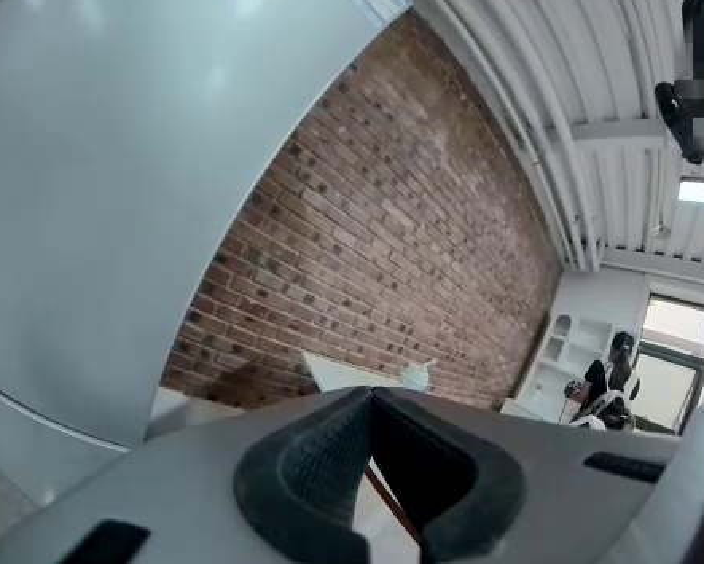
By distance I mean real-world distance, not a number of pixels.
The spot at (x=362, y=121) and the spot at (x=219, y=324) sit about 1000 millimeters from each other.
Between the spot at (x=263, y=376) and the spot at (x=219, y=324), the greater distance from the camera belongs to the spot at (x=263, y=376).
The actual distance between the spot at (x=263, y=376) and the spot at (x=518, y=308) is close to 2173 millimeters.
